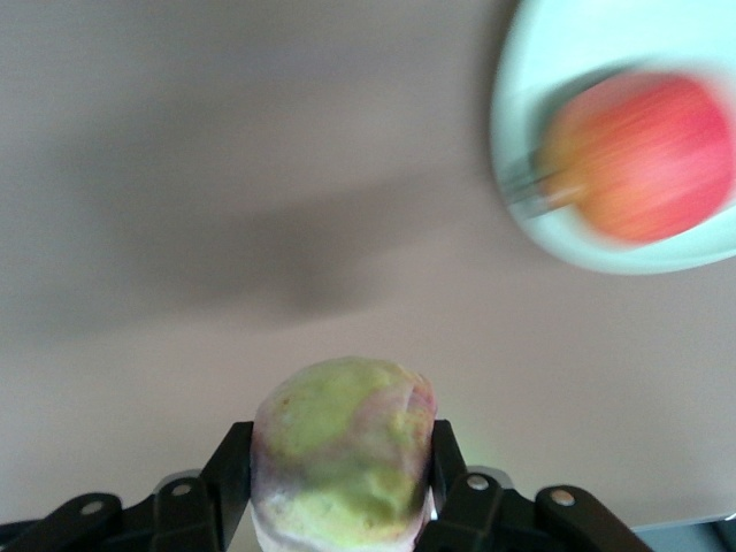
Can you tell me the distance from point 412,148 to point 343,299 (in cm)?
11.2

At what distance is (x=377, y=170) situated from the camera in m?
0.235

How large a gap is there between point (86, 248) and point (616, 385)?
41.5 cm

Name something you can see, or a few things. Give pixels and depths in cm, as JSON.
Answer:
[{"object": "yellow-green fruit", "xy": [345, 450], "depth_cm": 12.9}, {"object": "red fruit", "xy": [643, 156], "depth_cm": 17.1}]

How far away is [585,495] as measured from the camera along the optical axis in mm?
105

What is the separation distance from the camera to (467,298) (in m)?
0.302

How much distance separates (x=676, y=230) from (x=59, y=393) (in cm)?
41.9

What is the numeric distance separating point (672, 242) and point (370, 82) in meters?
0.200

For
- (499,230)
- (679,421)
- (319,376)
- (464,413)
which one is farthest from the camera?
(679,421)

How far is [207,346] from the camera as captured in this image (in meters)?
0.318

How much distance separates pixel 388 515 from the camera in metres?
0.121

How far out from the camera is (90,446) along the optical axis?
1.299 ft

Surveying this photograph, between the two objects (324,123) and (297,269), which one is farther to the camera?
(297,269)

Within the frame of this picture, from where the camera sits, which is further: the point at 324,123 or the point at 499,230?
the point at 499,230

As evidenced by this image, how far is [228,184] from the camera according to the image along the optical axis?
0.234m

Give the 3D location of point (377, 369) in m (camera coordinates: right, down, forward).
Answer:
(0.002, 0.031, 0.151)

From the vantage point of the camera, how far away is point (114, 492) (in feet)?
1.500

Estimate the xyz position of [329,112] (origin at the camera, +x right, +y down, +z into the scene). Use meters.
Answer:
(-0.020, -0.079, 0.213)
